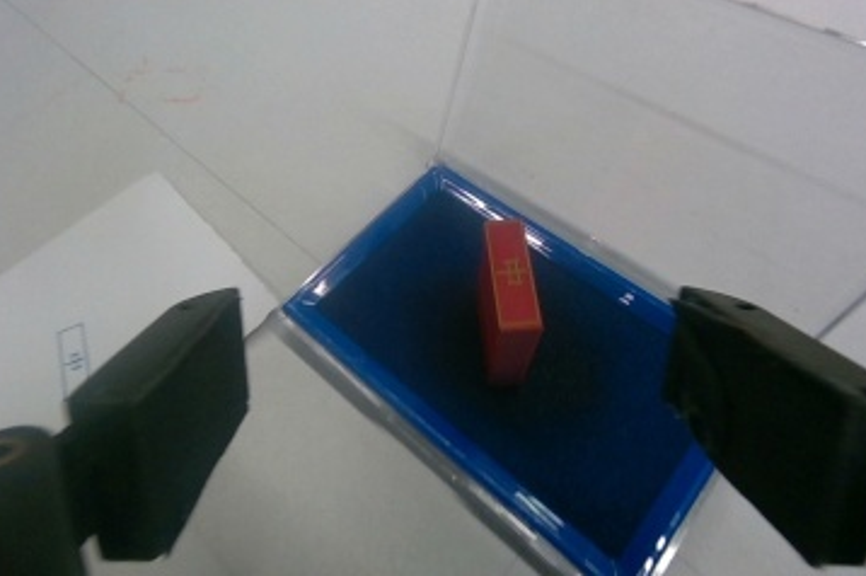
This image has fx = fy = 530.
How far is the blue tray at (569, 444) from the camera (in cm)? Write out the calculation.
Real size: about 13.1 cm
Opposite edges: (373, 224), (695, 499)
Apparent size = sqrt((695 - 373)^2 + (499 - 224)^2) = 423 px
Depth = focal length * real size / apparent size = 530 * 13.1 / 423 = 16.4 cm
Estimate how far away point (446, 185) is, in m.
0.199
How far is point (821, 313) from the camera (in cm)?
18.0
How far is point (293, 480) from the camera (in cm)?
16.7
